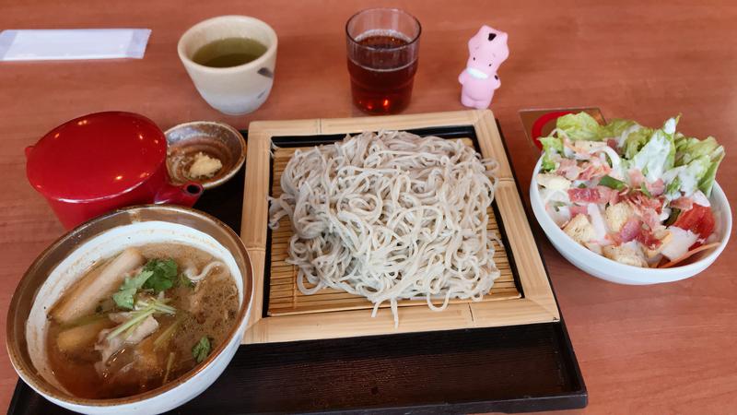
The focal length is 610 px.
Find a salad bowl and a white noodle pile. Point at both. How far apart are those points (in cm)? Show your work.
Salad bowl: at (631, 199), depth ≈ 45.8 cm
White noodle pile: at (391, 219), depth ≈ 45.5 cm
Difference in the image plane ≈ 18.0 cm
Depth difference = 45.8 - 45.5 = 0.3 cm
Straight-line distance = √(difference in the image plane² + depth difference²) = √(18.0² + 0.3²) = 18.0 cm
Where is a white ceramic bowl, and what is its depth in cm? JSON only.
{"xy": [627, 270], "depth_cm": 42.5}
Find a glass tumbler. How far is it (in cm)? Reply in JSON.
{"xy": [382, 58], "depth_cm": 54.2}
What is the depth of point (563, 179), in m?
0.468
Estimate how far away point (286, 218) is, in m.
0.495
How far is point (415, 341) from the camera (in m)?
0.426
